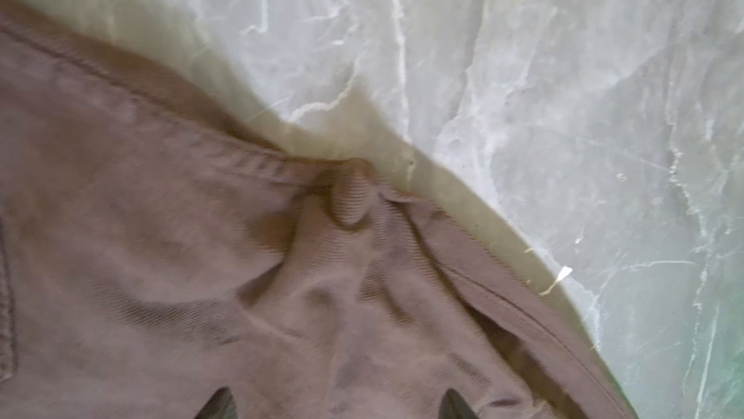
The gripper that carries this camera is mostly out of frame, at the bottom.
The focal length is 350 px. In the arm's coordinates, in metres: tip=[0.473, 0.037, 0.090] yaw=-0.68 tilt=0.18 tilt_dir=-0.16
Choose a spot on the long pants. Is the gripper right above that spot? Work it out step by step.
Long pants: pixel (98, 260)
Spot straight below the gripper: (305, 264)
Error right in the image ≈ -0.082 m
Error up in the image ≈ 0.015 m
Image right, in the arm's axes = (cos(yaw), sin(yaw)) = (cos(-0.68), sin(-0.68)) = (0.778, -0.629)
Image up, in the arm's axes = (-sin(yaw), cos(yaw)) = (0.629, 0.778)
Move = error right × image right + error up × image up = -0.082 × (0.778, -0.629) + 0.015 × (0.629, 0.778) = (-0.054, 0.063) m
Goal = tip + move = (0.473, 0.037) + (-0.054, 0.063) = (0.419, 0.100) m
Distance to move = √((-0.054)² + 0.063²) = 0.083 m
Lined up (within 0.02 m)? 0.083 ≥ 0.02, so no
